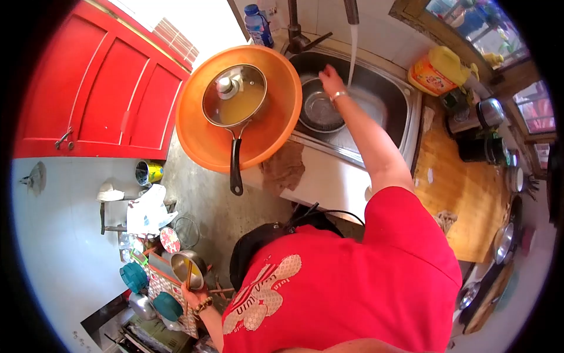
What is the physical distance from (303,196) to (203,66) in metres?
0.506

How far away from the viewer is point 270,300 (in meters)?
0.213

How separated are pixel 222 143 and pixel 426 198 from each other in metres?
0.691

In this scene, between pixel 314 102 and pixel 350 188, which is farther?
pixel 314 102

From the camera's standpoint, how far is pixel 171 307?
0.840m

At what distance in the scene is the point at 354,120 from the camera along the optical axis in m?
0.372

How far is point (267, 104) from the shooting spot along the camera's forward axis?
1.626 feet

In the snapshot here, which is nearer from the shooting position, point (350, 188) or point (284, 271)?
point (284, 271)

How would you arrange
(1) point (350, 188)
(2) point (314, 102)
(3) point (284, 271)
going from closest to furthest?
(3) point (284, 271), (1) point (350, 188), (2) point (314, 102)

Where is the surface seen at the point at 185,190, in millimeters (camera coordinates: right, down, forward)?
(-860, 65, 1338)

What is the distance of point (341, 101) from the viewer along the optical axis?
0.387 metres

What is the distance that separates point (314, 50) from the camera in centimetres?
51.9

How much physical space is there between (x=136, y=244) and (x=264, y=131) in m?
1.526

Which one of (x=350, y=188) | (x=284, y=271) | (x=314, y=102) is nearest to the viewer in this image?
(x=284, y=271)

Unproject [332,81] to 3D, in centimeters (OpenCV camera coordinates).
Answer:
(11.9, -26.6, 41.0)

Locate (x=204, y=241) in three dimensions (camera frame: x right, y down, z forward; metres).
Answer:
(-0.702, 0.503, 1.359)

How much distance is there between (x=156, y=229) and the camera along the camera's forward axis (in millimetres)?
1104

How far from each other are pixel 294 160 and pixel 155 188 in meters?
1.177

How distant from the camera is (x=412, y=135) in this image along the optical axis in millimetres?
488

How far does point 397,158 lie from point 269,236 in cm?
33.4

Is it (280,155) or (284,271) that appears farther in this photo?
(280,155)

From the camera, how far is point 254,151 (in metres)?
0.533

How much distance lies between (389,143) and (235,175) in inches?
13.54
